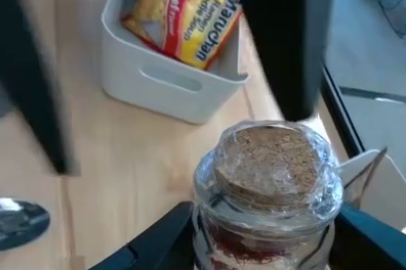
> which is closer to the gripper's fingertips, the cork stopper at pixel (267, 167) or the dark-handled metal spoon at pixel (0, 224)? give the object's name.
the cork stopper
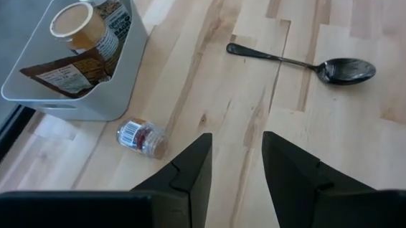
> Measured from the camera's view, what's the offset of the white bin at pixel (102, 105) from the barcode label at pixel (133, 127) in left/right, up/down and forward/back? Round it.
left by 2 in, up by 1 in and forward by 1 in
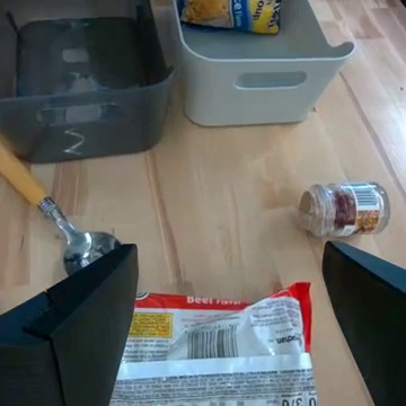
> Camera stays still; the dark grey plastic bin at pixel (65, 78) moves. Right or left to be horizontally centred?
right
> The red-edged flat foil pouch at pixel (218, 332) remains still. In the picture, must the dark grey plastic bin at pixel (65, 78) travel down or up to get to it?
down
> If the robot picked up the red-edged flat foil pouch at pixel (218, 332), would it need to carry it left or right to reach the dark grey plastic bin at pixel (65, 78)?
left
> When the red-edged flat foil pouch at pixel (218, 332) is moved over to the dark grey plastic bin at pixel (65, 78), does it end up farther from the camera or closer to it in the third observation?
farther
